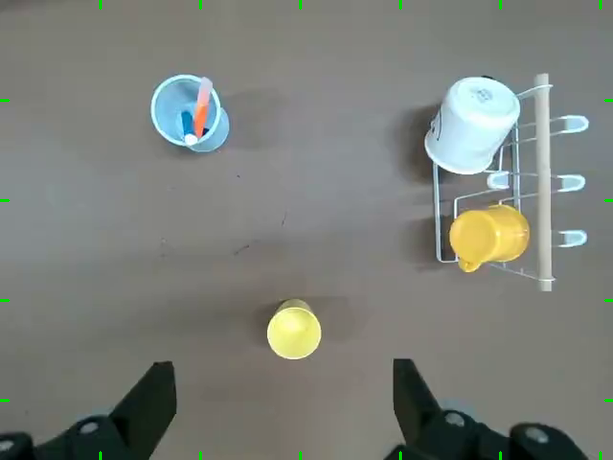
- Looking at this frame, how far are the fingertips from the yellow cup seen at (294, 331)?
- 41.4 cm
